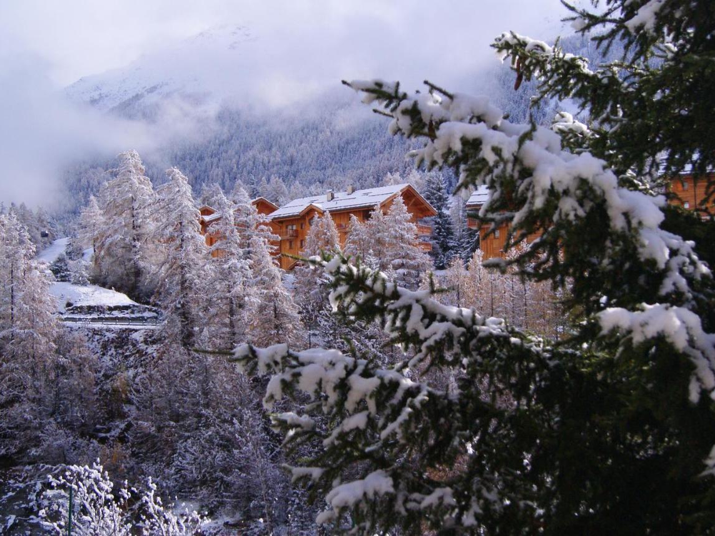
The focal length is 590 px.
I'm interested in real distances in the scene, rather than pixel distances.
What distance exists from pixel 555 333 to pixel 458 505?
949 inches

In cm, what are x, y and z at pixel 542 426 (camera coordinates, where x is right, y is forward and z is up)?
(122, 391, -105)

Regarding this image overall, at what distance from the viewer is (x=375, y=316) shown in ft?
12.7

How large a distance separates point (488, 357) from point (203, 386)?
2394 centimetres

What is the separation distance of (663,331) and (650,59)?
3.34m

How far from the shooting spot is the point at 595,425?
12.6 ft

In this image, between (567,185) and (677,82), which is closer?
(567,185)

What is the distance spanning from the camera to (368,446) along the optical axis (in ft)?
13.5

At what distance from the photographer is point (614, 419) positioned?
328cm

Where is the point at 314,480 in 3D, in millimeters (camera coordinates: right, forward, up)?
(-273, 3694, -1342)

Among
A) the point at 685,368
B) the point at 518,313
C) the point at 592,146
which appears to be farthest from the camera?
the point at 518,313

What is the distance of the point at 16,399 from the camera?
3006 centimetres

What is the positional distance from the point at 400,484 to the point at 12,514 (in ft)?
81.4

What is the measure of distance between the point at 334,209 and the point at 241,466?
35.6 metres

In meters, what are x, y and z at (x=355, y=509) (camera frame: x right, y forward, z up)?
(-0.01, 3.40, -1.40)

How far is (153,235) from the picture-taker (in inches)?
1344

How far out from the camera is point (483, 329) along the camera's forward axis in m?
3.91

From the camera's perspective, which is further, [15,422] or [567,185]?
[15,422]

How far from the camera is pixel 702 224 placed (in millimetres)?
4129

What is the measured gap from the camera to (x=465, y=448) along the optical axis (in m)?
4.13

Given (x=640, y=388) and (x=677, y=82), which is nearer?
(x=640, y=388)

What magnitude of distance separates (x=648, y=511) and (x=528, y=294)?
32.4 m

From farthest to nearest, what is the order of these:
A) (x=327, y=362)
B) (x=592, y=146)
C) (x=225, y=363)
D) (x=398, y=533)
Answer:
(x=225, y=363) > (x=398, y=533) > (x=592, y=146) > (x=327, y=362)
